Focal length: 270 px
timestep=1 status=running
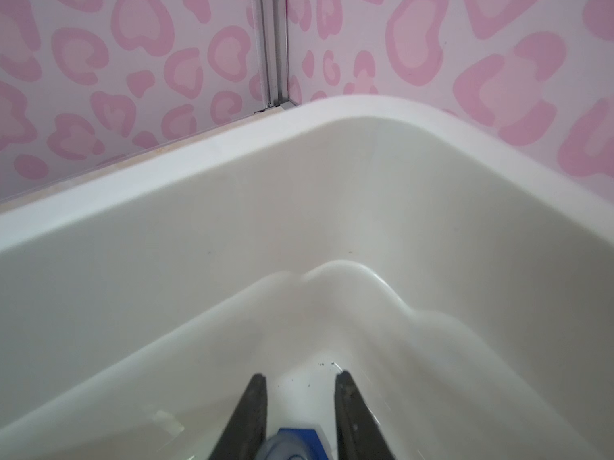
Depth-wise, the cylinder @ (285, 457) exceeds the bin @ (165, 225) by nine centimetres.
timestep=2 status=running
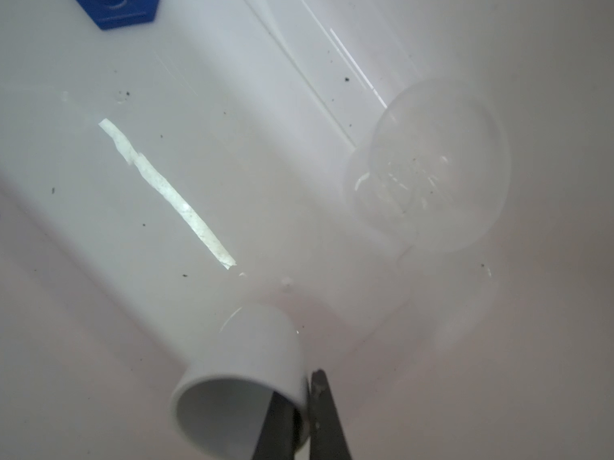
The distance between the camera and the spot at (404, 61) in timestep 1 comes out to twenty-seven centimetres.
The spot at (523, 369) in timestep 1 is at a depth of eight centimetres.
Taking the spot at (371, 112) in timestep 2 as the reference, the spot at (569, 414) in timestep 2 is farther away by four centimetres.
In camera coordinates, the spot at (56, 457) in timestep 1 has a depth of nine centimetres.
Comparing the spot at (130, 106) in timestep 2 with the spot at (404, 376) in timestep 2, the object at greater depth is the spot at (404, 376) in timestep 2.
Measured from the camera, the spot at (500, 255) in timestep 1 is eight centimetres away.
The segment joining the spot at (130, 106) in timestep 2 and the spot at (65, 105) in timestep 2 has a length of three centimetres.
